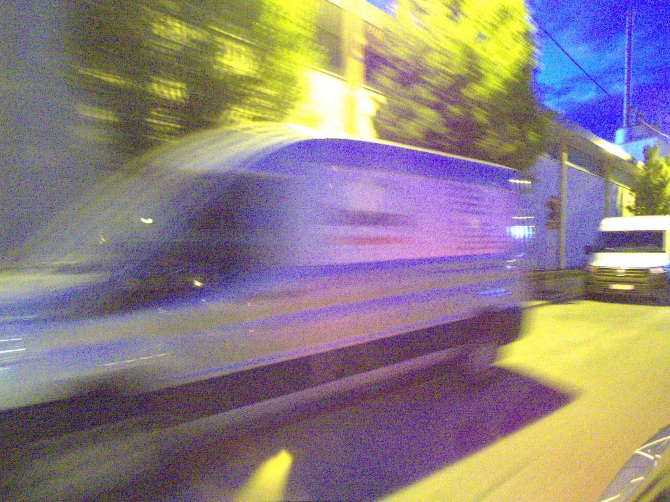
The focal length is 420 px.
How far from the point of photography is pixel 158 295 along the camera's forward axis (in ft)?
12.2

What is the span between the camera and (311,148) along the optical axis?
3.11 meters

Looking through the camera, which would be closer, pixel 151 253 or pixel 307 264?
pixel 151 253

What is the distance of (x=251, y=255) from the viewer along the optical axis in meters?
2.73

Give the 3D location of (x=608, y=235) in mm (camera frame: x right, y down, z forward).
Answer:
(8958, -492, 14116)

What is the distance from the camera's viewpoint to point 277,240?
113 inches

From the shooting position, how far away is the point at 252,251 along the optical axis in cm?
266

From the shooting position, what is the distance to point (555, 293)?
40.6 feet

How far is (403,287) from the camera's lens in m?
3.65

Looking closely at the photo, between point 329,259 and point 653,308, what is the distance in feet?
36.5

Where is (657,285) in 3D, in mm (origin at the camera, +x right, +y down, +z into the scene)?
(8570, 876, 11539)

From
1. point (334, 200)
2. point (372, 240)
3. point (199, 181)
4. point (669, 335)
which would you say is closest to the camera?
point (199, 181)

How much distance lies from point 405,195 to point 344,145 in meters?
0.78

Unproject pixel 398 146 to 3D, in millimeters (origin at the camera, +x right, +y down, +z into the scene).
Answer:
(560, -886, 3682)

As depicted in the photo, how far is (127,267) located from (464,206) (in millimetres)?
3248

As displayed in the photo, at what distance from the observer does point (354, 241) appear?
335 centimetres

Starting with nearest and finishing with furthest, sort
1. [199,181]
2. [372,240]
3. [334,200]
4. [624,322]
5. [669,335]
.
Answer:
[199,181]
[334,200]
[372,240]
[669,335]
[624,322]

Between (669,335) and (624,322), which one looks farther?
(624,322)

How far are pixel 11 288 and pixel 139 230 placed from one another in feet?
2.16

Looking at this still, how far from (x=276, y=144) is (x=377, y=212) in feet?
3.44

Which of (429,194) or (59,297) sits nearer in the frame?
(59,297)

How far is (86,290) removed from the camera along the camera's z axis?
2104 mm

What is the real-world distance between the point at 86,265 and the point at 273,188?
126 cm
